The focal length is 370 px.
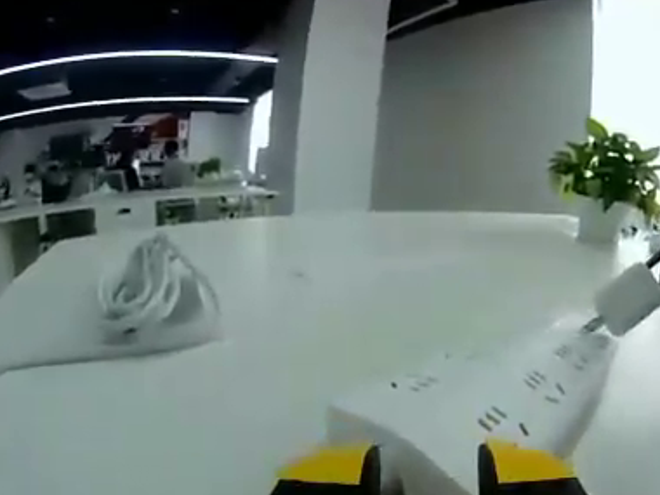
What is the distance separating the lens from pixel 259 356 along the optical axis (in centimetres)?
24.7

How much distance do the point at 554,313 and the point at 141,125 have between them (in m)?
5.214

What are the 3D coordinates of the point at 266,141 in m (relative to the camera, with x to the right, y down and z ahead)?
(-0.567, -0.892, 3.028)

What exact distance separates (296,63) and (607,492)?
2.953m

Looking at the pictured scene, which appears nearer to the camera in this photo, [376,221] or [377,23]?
[376,221]

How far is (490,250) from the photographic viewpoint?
0.631 m

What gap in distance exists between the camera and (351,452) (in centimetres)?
9.6

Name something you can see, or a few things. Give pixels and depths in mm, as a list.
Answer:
- desk [160, 412]: 176 mm
- power strip [494, 405]: 137 mm

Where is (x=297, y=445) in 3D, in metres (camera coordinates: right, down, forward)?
(-0.020, 0.093, 0.158)

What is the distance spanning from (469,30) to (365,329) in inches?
125.44

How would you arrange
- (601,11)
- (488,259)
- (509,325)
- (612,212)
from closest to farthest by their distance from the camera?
1. (509,325)
2. (488,259)
3. (612,212)
4. (601,11)

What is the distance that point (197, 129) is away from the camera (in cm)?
474.7

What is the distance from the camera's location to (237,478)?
5.28 inches

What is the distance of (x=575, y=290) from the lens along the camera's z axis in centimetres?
39.3

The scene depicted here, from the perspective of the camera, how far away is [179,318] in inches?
10.89

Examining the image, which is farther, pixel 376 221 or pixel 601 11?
pixel 601 11

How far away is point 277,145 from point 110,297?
2718 millimetres

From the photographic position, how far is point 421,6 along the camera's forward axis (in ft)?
8.901
